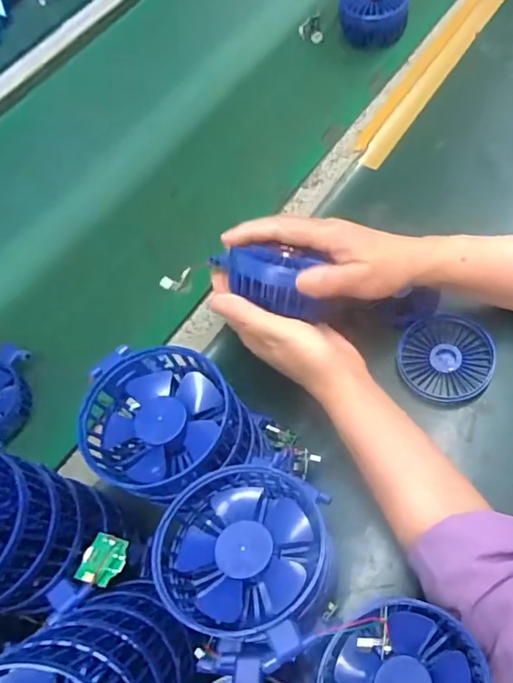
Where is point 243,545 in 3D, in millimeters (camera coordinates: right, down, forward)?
(-5, 112, 260)

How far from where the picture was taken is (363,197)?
1.805ft

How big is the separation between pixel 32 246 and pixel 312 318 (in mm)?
387

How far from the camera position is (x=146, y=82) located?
74.1 cm

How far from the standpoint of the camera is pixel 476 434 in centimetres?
40.6

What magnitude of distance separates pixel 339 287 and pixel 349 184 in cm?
21.6

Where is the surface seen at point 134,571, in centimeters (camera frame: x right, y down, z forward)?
(-8.1, 16.3, 34.6)

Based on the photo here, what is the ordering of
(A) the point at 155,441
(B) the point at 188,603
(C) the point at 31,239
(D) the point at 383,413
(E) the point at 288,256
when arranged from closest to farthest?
(B) the point at 188,603 < (A) the point at 155,441 < (D) the point at 383,413 < (E) the point at 288,256 < (C) the point at 31,239

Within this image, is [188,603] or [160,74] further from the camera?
[160,74]

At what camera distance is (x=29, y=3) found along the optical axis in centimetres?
84.5

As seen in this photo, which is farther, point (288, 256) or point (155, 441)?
point (288, 256)

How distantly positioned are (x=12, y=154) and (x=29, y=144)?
23 mm

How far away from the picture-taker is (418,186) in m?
0.548

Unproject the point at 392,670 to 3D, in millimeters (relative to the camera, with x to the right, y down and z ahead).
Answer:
(72, 176, 229)

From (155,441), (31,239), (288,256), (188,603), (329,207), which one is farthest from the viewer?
(31,239)

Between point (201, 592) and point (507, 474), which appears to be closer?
point (201, 592)

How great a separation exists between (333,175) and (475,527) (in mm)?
408

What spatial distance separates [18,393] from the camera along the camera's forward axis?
0.507m

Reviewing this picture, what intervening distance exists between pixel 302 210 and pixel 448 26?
0.333 meters

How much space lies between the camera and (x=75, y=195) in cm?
71.6

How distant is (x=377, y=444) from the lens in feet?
1.107

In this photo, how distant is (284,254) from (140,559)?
252 mm

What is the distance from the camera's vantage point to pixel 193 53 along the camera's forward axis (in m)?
0.775
